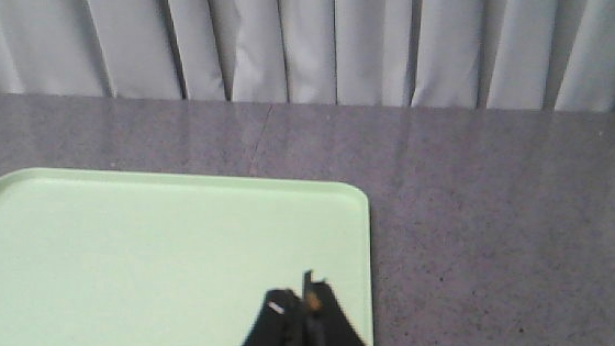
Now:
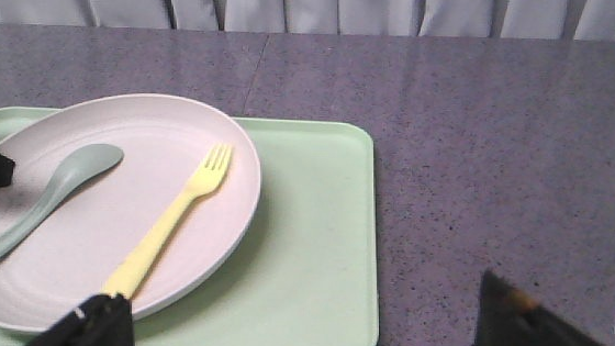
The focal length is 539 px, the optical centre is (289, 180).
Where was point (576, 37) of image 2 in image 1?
[556, 108]
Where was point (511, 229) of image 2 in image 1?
[497, 280]
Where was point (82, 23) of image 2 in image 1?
[100, 94]
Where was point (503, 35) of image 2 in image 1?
[489, 106]
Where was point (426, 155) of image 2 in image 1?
[418, 213]
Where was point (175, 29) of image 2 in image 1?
[186, 99]
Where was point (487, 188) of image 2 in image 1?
[474, 243]
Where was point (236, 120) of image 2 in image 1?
[241, 182]
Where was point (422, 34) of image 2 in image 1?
[413, 105]
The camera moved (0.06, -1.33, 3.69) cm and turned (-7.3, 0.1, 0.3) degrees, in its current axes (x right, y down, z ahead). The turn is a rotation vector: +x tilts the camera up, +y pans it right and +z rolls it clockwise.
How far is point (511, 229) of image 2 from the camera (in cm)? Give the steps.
In image 1: (497, 280)
Lens distortion: small
Without the rotation = (497, 280) rotated by (7.3, -0.1, -0.3) degrees = (493, 209)
Shift in y = 209 - 229 = -20 px
Pixels from centre = 209 - 180 = 29 px
Depth = (focal length × move down - pixels from centre × move ahead) / shift = (539 × (-1.33) - 29 × 3.69) / (-20) = (-716.87 - 107.01) / (-20) = -823.88 / (-20) = 41.2 cm
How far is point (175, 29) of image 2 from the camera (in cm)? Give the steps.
In image 1: (186, 99)
Lens distortion: small
Without the rotation = (186, 99) rotated by (7.3, -0.1, -0.3) degrees = (182, 28)
Shift in x = 182 - 175 = 7 px, too small to triangulate
Depth by eye ≈ 73.3 cm
